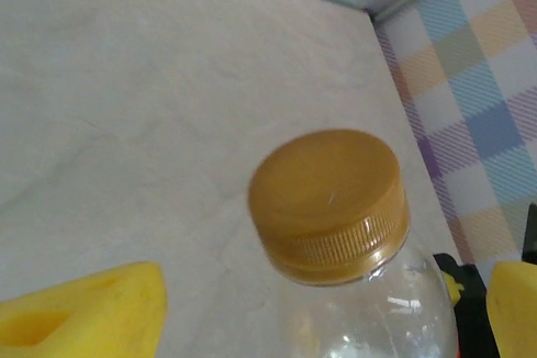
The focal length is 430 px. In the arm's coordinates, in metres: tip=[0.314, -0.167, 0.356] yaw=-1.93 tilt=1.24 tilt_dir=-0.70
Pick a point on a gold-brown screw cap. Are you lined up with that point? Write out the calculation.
Gold-brown screw cap: at (327, 207)
Going straight down, the gripper lands at: (310, 289)
Offset right in the picture ~ -0.003 m
Offset up in the picture ~ 0.016 m
Picture right, in the arm's axes = (cos(yaw), sin(yaw)) = (cos(-1.93), sin(-1.93)) = (-0.352, -0.936)
Picture up, in the arm's axes = (-sin(yaw), cos(yaw)) = (0.936, -0.352)
Move = offset right * picture right + offset up * picture up = -0.003 * (-0.352, -0.936) + 0.016 * (0.936, -0.352) = (0.016, -0.003) m
Goal = tip + move = (0.314, -0.167) + (0.016, -0.003) = (0.330, -0.170) m
Distance to move = sqrt(0.016**2 + (-0.003)**2) = 0.016 m
Lined up (within 0.02 m)? 0.016 < 0.02, so yes
